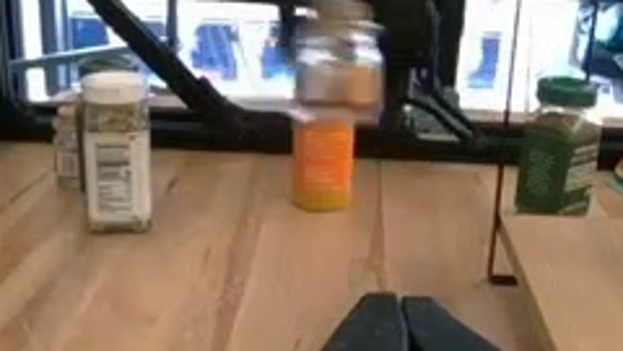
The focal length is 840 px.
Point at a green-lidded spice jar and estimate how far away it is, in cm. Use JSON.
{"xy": [561, 131], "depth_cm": 60.1}
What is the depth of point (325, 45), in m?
0.431
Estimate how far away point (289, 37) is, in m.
0.431
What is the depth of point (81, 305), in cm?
49.3
